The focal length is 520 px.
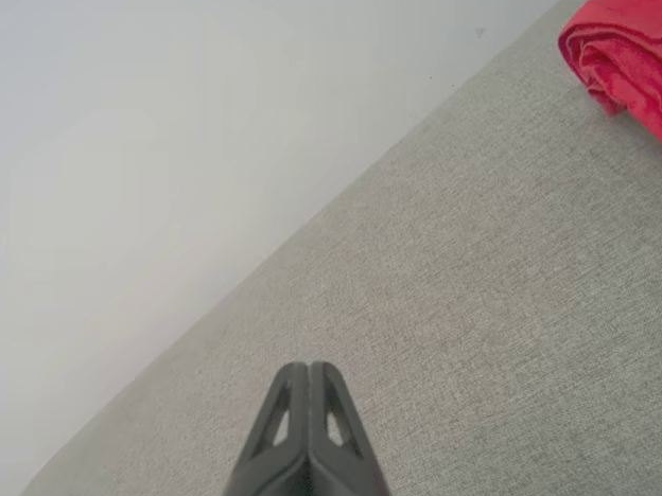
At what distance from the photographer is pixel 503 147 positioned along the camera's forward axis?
29.4 centimetres

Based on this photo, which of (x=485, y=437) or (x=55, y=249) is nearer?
(x=485, y=437)

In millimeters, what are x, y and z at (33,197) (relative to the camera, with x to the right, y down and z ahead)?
(-334, -57, 575)

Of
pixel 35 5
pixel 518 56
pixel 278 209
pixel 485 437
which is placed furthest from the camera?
pixel 278 209

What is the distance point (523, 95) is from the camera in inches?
12.44

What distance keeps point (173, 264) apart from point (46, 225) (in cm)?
15.0

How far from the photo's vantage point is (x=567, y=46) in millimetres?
249

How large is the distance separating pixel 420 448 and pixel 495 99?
0.227 metres

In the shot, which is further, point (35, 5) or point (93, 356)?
point (93, 356)

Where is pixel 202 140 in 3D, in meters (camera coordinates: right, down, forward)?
(-0.145, -0.120, 0.592)

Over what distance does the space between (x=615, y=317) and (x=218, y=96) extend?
48.3 centimetres

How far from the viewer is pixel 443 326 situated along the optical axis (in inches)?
9.32

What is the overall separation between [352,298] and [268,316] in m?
0.086

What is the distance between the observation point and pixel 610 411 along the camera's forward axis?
16.8 centimetres

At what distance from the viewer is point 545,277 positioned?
0.710 ft

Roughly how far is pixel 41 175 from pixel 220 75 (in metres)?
0.226

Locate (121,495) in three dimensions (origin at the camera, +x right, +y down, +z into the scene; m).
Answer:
(-0.153, 0.181, 0.365)

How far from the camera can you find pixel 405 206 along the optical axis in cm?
32.7

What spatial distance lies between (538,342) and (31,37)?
54.2 centimetres

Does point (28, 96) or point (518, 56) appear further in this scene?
point (28, 96)

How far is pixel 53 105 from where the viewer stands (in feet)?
1.786

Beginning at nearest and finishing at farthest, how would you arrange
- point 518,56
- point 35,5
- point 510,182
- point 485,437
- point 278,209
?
1. point 485,437
2. point 510,182
3. point 518,56
4. point 35,5
5. point 278,209

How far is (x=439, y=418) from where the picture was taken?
209 millimetres
